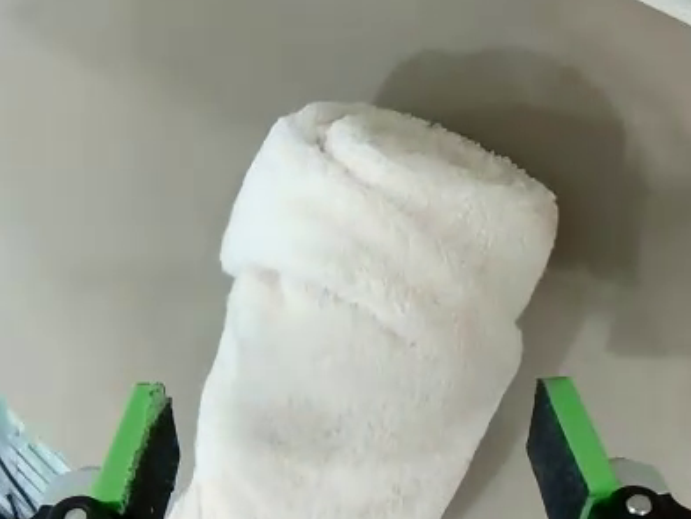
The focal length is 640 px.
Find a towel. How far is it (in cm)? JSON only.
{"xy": [380, 350], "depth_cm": 12.8}
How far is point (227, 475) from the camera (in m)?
0.154
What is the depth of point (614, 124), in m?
0.159
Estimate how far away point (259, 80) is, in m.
0.207
